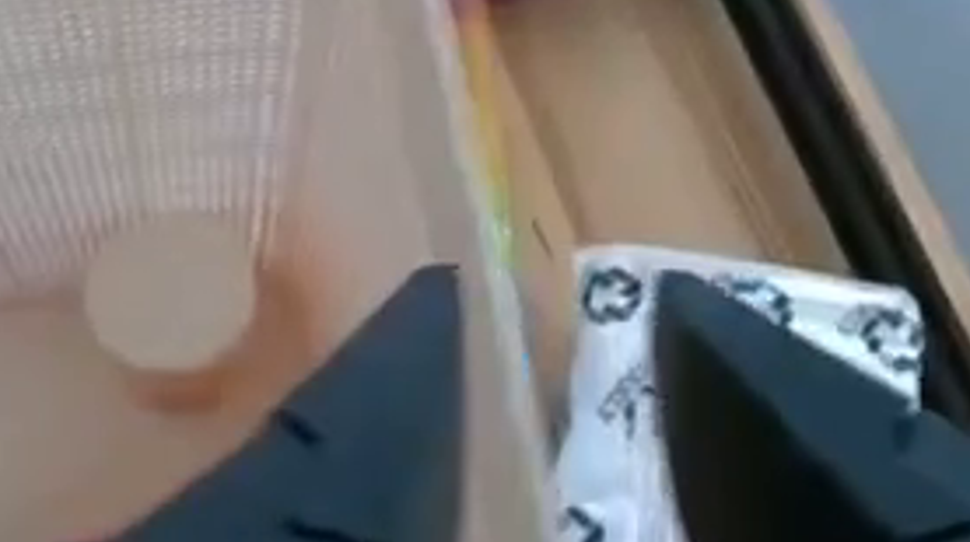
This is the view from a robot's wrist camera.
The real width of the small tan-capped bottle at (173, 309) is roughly 4.4 cm.
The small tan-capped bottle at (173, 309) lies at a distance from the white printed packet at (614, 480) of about 13.3 cm.
